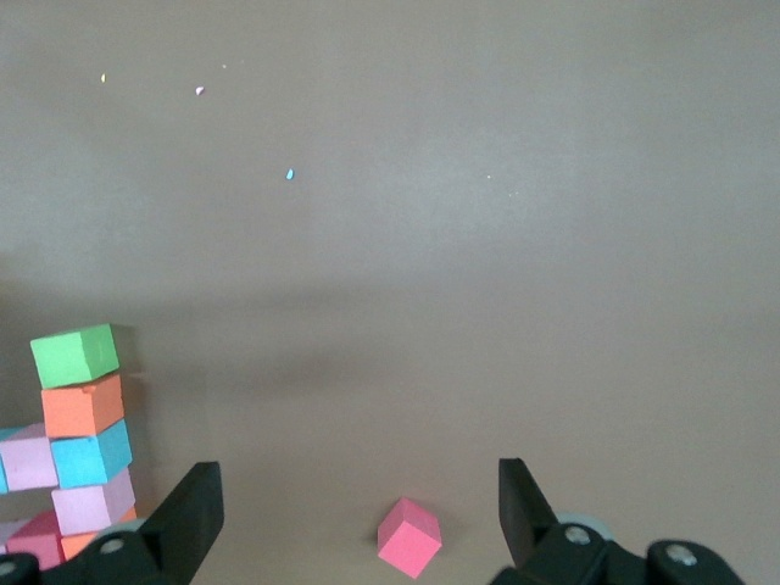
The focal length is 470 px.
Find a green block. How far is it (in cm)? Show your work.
Location: (77, 356)
Edge pixels: (69, 332), (81, 382)
Span in the image = sqrt((81 - 69)^2 + (382 - 332)^2) = 51 px
Physical span: about 6.1 cm
Distance from the camera = focal length * physical span / span in the image = 470 * 6.1 / 51 = 56.2 cm
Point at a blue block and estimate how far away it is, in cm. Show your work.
Location: (85, 460)
Edge pixels: (87, 436), (102, 484)
Span in the image = sqrt((102 - 87)^2 + (484 - 436)^2) = 50 px
Physical span: about 6.3 cm
Distance from the camera = focal length * physical span / span in the image = 470 * 6.3 / 50 = 59.2 cm
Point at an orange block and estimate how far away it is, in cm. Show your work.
Location: (82, 408)
Edge pixels: (78, 385), (89, 434)
Span in the image = sqrt((89 - 78)^2 + (434 - 385)^2) = 50 px
Physical span: about 6.1 cm
Distance from the camera = focal length * physical span / span in the image = 470 * 6.1 / 50 = 57.3 cm
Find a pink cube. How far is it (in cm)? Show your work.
Location: (410, 536)
Edge pixels: (383, 520), (434, 554)
Span in the image = sqrt((434 - 383)^2 + (554 - 520)^2) = 61 px
Physical span: about 7.8 cm
Distance from the camera = focal length * physical span / span in the image = 470 * 7.8 / 61 = 60.1 cm
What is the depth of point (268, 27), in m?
0.564
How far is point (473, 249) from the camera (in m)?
0.604
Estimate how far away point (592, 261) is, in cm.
60.9
